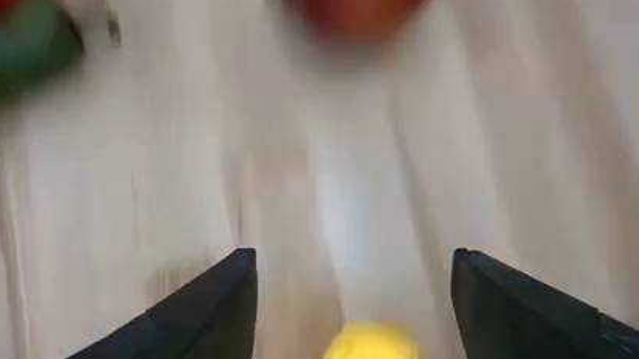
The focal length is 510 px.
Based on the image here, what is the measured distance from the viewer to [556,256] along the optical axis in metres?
0.254

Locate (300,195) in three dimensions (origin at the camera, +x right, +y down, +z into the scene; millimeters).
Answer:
(-9, 8, 245)

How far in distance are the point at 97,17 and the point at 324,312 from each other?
0.184 m

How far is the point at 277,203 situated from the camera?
243mm

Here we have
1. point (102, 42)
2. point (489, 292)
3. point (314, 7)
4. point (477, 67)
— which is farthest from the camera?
point (477, 67)

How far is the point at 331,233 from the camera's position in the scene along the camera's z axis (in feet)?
0.797

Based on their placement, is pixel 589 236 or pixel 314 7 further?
pixel 589 236

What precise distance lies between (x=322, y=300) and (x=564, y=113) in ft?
0.531

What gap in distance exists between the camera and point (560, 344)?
2.62 inches

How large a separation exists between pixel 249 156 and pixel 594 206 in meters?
0.178

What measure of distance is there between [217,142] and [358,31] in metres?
0.084

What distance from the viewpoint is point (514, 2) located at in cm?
28.1

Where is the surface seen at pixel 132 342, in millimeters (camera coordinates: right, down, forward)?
(-24, 21, 65)

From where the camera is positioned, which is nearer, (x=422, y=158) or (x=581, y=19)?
(x=422, y=158)

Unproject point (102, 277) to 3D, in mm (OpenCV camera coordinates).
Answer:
(-98, 44, 226)

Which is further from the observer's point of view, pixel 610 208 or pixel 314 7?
pixel 610 208

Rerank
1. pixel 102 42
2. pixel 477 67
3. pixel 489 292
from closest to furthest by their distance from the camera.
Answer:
1. pixel 489 292
2. pixel 102 42
3. pixel 477 67

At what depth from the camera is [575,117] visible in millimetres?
271

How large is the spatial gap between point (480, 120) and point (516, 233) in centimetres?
6.0

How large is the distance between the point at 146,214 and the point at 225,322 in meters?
0.168

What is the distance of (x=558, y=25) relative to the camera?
0.281 meters

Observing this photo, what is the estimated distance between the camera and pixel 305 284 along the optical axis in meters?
0.237

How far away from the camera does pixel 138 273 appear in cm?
22.8
